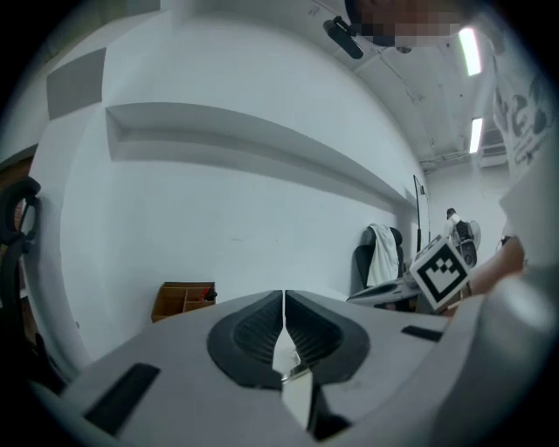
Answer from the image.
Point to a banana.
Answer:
No banana in view, so I can't say.
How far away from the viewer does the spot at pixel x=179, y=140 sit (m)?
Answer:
Depth: 0.410 m.
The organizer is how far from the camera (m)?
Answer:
Its depth is about 0.336 m.
